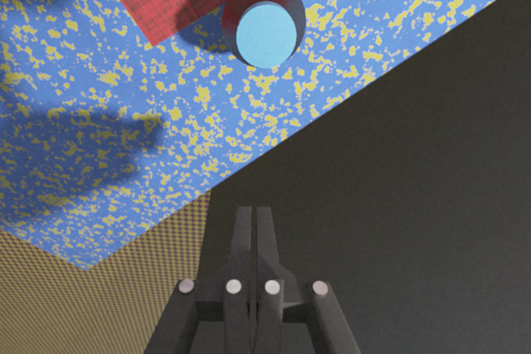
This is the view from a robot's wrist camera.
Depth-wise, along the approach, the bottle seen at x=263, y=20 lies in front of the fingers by 0.060 meters.
